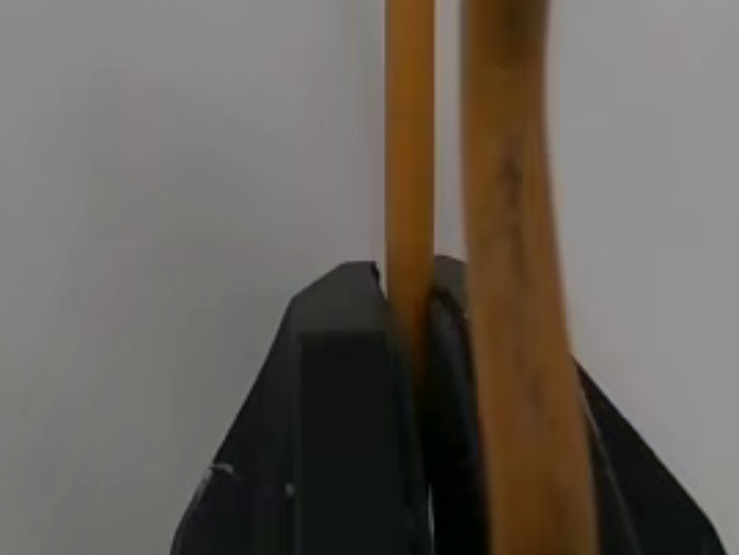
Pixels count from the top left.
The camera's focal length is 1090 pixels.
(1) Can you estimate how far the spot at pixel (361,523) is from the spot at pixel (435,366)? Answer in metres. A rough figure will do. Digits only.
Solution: 0.02
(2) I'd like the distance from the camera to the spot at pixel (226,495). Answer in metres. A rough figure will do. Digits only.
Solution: 0.07
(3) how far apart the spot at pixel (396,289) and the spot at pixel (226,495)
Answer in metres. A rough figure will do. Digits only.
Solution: 0.02
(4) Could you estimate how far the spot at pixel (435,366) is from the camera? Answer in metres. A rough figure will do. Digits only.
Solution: 0.08
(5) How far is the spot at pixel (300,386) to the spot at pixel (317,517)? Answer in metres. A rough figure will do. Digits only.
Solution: 0.01
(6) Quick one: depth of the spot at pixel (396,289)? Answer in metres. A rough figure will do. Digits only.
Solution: 0.08
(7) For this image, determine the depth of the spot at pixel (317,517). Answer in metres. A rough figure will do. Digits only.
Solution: 0.06
